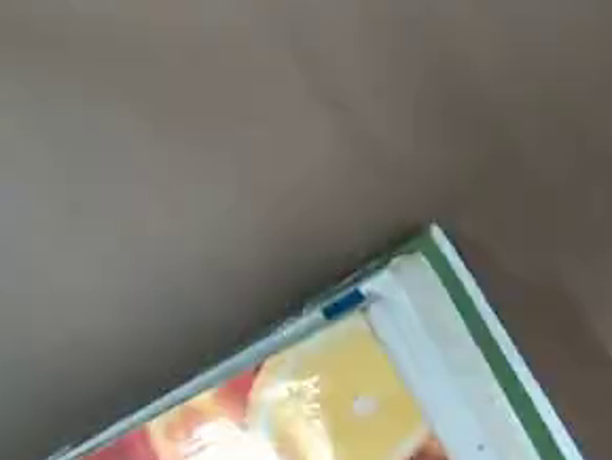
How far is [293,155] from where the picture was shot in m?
0.215

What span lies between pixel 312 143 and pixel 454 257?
0.048m

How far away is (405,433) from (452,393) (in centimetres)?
1.2

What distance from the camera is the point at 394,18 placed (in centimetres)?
20.4

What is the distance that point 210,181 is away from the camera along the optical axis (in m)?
0.225

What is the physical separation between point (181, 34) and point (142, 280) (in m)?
0.067

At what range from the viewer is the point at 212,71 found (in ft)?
0.732

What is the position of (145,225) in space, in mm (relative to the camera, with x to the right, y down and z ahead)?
(-43, -1, 233)

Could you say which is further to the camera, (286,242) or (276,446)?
(286,242)

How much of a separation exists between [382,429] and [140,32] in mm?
130

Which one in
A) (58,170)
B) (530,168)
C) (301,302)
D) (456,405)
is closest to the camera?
(456,405)

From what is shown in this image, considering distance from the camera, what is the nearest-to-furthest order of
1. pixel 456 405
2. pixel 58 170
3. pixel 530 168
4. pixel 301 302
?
pixel 456 405 < pixel 530 168 < pixel 301 302 < pixel 58 170

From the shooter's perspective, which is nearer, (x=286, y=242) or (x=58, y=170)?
(x=286, y=242)

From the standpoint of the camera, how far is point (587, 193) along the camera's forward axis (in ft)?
0.616

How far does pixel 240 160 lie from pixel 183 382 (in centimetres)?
6.3

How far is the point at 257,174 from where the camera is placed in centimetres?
21.9

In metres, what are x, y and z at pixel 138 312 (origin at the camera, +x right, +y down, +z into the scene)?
(-0.045, 0.023, 0.234)

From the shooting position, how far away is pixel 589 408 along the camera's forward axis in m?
0.189

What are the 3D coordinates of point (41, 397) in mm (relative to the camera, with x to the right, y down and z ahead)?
(-76, 49, 248)

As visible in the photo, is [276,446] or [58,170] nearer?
[276,446]

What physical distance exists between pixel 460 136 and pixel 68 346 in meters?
0.127

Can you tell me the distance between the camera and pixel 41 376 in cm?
24.8

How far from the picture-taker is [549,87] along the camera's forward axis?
190mm
